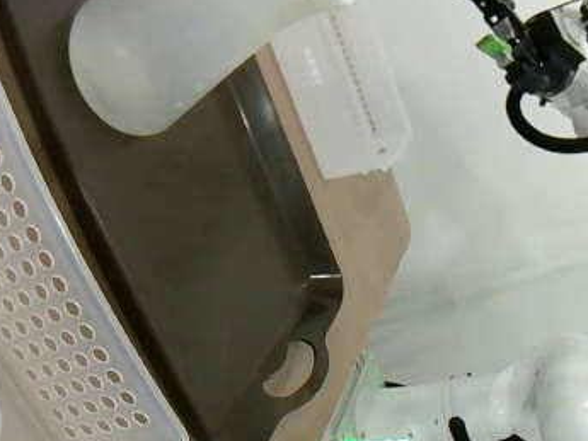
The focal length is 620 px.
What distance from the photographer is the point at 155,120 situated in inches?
15.55

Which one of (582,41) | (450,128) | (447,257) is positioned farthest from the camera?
(447,257)

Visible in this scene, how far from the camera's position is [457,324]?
1.694 metres

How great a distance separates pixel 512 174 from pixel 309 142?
36.15 inches

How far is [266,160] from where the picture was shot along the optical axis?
0.577 metres

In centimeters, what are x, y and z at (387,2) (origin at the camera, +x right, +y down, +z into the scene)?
(20.8, -52.3, 140.2)

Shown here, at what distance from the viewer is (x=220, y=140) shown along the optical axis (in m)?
0.523

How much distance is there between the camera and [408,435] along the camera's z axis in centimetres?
91.8

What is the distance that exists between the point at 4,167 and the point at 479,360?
1.668 metres

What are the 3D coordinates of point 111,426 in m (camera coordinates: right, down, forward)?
(-0.088, 0.094, 0.272)

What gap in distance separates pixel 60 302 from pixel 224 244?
0.239 m

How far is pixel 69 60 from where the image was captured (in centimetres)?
37.6

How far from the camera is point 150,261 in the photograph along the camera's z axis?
399 millimetres

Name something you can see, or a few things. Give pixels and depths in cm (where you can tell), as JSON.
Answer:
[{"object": "dark brown handled tray", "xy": [207, 274], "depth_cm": 45.2}, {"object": "white mesh plastic basket", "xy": [24, 274]}, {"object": "frosted translucent conical flask", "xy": [179, 38], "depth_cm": 34.5}]

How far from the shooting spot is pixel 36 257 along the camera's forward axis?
9.65 inches

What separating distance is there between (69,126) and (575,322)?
1.520 meters

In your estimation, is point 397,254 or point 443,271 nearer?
point 397,254

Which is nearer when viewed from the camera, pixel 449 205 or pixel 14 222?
pixel 14 222
